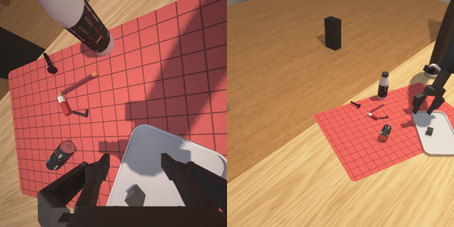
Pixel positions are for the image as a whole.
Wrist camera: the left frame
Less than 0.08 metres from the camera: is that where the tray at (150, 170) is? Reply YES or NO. NO
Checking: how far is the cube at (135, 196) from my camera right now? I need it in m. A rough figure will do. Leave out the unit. 0.16
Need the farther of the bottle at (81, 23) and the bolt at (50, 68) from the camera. bolt
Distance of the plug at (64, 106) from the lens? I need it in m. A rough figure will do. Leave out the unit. 0.24
